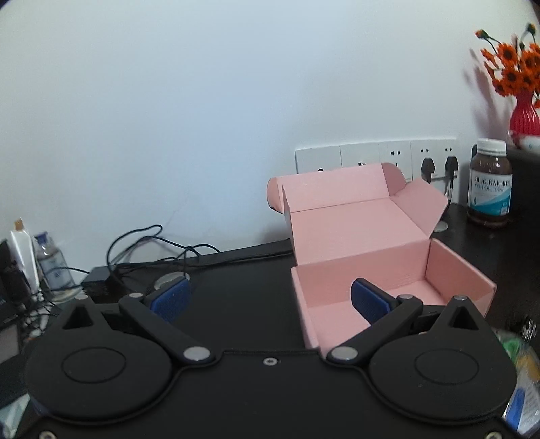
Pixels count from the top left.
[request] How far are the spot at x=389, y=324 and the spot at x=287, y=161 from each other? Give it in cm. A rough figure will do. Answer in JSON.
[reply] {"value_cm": 40}
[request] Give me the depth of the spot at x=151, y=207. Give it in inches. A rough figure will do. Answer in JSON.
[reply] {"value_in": 17}
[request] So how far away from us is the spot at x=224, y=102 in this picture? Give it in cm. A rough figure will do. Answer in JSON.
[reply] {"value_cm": 40}
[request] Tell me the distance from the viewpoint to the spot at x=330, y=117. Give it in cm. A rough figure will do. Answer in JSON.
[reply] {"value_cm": 44}
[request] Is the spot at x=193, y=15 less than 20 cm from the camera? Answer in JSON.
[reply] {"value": false}
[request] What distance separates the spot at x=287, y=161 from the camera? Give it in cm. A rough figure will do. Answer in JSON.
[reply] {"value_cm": 45}
